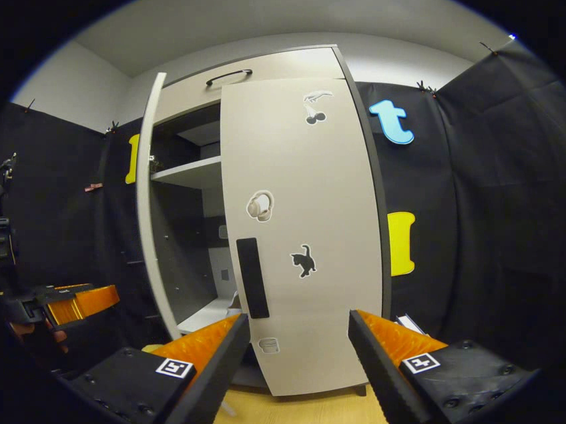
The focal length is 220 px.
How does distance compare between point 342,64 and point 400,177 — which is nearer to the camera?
point 342,64

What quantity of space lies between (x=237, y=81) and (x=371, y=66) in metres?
1.041

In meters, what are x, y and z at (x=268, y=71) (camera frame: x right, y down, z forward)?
(-0.036, -0.359, 0.381)

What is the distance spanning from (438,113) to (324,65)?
0.922 meters

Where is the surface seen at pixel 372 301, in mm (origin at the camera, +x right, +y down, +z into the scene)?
(160, 183, 329)

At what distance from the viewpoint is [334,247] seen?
0.338m

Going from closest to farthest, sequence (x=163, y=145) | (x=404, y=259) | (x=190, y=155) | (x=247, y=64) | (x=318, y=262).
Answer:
1. (x=318, y=262)
2. (x=247, y=64)
3. (x=163, y=145)
4. (x=190, y=155)
5. (x=404, y=259)

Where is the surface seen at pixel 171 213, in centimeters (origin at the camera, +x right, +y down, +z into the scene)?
(-30.4, 0.3, 52.4)

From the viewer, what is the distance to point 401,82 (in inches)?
34.66

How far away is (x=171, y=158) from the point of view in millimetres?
524

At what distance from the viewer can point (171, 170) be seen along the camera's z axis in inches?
17.48

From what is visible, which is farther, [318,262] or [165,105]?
[165,105]

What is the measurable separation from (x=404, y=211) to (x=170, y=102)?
3.187ft

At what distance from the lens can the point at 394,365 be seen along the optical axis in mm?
61

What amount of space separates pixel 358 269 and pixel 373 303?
0.085 metres

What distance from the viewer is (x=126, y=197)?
0.888 meters

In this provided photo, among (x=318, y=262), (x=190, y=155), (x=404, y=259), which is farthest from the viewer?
(x=404, y=259)

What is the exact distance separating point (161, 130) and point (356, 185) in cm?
50.3

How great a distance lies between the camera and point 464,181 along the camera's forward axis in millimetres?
737

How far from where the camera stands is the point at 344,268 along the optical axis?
33.5 centimetres

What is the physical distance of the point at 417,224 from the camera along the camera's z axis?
824 mm

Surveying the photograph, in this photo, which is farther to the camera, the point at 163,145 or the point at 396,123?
the point at 396,123

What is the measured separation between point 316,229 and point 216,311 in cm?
45.9
